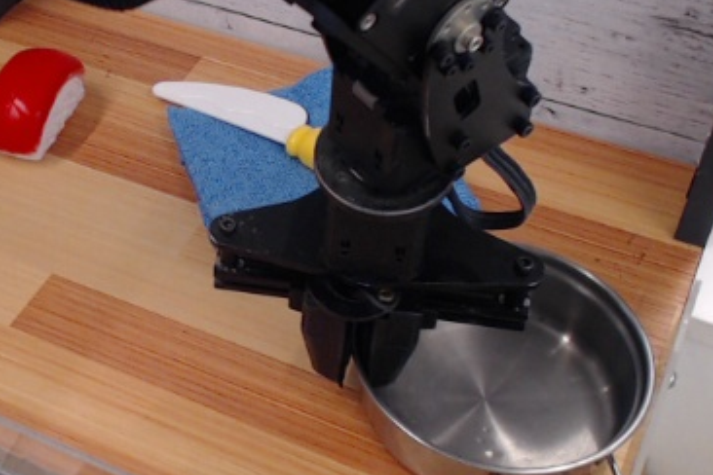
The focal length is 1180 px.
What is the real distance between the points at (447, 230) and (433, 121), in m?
0.09
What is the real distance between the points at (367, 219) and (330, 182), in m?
0.01
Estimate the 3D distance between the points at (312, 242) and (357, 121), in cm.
6.7
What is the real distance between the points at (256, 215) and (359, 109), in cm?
7.7
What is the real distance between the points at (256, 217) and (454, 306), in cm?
7.0
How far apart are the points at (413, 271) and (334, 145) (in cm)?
5.2
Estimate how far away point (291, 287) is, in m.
0.39
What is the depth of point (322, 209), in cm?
37.8
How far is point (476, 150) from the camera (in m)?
0.31
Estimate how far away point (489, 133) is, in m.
0.31
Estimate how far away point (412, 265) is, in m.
0.35
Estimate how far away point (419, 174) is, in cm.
31.9
